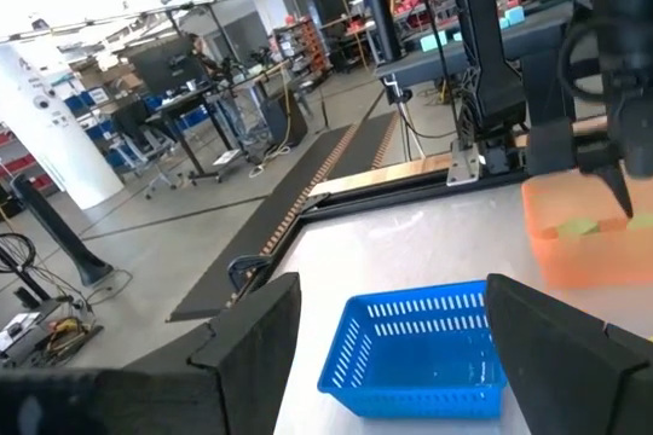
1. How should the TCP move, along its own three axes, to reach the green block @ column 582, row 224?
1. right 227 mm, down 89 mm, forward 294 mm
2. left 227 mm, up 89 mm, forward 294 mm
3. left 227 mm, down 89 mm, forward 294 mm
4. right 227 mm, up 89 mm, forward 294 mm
1
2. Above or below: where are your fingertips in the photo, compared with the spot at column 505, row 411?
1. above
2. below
1
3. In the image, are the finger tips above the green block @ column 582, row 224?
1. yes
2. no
2
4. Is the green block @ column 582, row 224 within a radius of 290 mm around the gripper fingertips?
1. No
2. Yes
1
